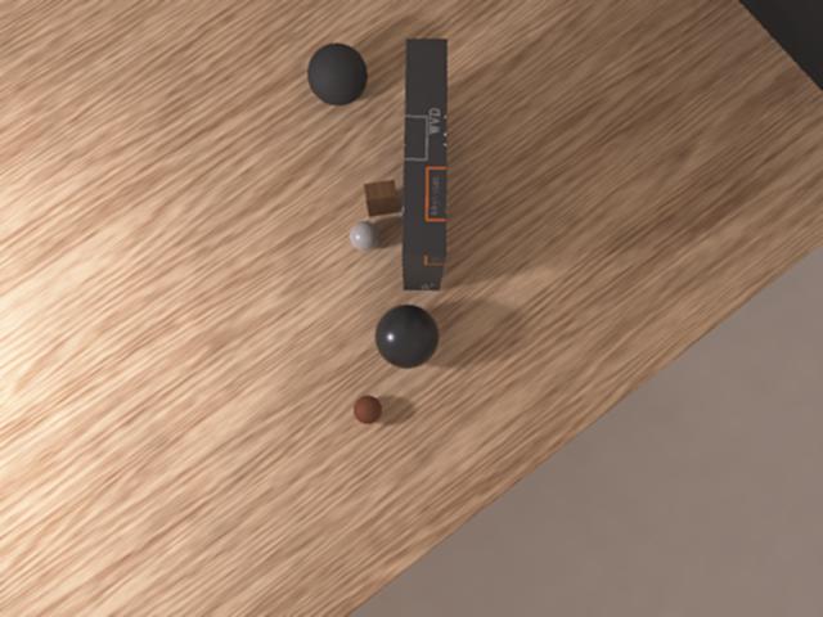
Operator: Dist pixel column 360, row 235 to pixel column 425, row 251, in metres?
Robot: about 0.143 meters
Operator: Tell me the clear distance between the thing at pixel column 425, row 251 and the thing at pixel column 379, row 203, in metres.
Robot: about 0.008 meters
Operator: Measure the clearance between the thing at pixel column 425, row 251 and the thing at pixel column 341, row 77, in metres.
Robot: about 0.047 meters
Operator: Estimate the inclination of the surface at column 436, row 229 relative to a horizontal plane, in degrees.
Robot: about 0°
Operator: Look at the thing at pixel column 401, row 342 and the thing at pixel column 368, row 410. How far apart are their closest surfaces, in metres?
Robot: about 0.038 meters
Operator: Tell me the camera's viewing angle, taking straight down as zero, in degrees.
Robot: about 11°
